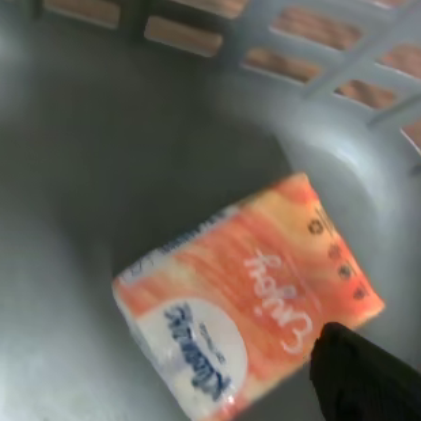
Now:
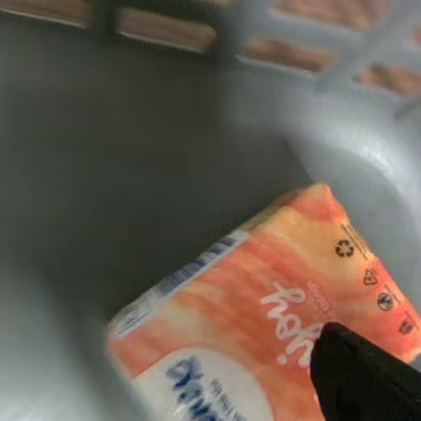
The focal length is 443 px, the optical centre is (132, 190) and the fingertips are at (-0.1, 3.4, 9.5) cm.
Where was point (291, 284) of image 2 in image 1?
[270, 252]
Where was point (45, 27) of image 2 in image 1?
[82, 26]
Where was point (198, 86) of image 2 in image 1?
[205, 86]
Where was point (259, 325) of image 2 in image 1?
[241, 282]
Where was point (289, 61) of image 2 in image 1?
[283, 72]
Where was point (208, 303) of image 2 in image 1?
[201, 262]
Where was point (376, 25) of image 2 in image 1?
[356, 47]
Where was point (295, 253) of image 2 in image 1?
[275, 227]
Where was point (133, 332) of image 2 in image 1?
[138, 281]
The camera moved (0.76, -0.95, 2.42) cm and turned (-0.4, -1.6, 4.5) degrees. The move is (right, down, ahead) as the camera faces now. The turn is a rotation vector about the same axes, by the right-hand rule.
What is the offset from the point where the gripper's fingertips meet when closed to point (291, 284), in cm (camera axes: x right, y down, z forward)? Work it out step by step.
Same point in image 1: (270, 252)
Lens distortion: small
Corrected for the turn = (270, 252) rotated by (0.4, 1.6, -4.5) degrees = (288, 238)
Shift in y = 238 - 284 = -46 px
Pixels from centre = 238 - 190 = 48 px
Depth = (focal length * move down - pixels from centre * move ahead) / shift = (443 * (-0.95) - 48 * 2.42) / (-46) = (-420.85 - 116.16) / (-46) = -537.01 / (-46) = 11.7 cm
Right of the camera = (x - centre x) * depth / focal length = (291 - 132) * 11.7 / 443 = 4.2 cm
Down from the camera = (y - centre y) * depth / focal length = (284 - 190) * 11.7 / 443 = 2.5 cm
From the fingertips = (right, down, depth) - fingertips = (4.2, 2.5, 11.7) - (-0.1, 3.4, 9.5) = (4.3, -0.9, 2.2) cm
If I closed now, would that point be between the fingertips? no
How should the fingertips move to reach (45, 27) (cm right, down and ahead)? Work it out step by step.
Same point in image 1: (82, 26)
Lens distortion: small
Corrected for the turn = (82, 26) rotated by (0.4, 1.6, -4.5) degrees = (82, 27)
Shift in x = 82 - 45 = 37 px
Pixels from centre = 82 - 132 = -50 px
Depth = (focal length * move right - pixels from centre * move ahead) / shift = (443 * 0.76 - (-50) * 2.42) / 37 = (336.68 - (-121)) / 37 = 457.68 / 37 = 12.4 cm
Right of the camera = (x - centre x) * depth / focal length = (45 - 132) * 12.4 / 443 = -2.4 cm
Down from the camera = (y - centre y) * depth / focal length = (27 - 190) * 12.4 / 443 = -4.6 cm
From the fingertips = (right, down, depth) - fingertips = (-2.4, -4.6, 12.4) - (-0.1, 3.4, 9.5) = (-2.3, -8.0, 2.9) cm
If I closed now, would that point be between the fingertips? no
